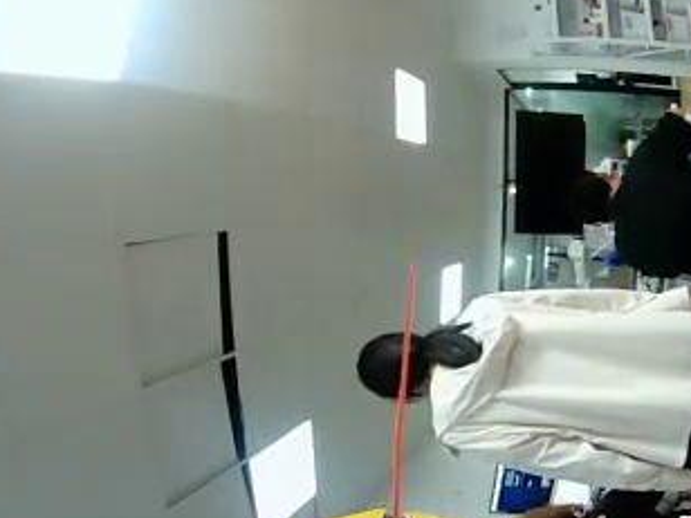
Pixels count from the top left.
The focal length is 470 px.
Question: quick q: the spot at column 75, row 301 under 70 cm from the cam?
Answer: no

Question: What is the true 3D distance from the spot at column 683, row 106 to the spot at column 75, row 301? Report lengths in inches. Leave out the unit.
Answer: 219.7

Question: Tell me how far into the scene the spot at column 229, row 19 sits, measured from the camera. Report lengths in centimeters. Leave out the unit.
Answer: 203.5

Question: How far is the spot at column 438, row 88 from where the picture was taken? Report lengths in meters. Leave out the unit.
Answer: 4.128

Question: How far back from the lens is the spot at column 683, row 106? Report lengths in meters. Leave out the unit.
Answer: 4.030

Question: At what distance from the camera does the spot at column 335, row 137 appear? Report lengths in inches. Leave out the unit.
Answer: 113.6

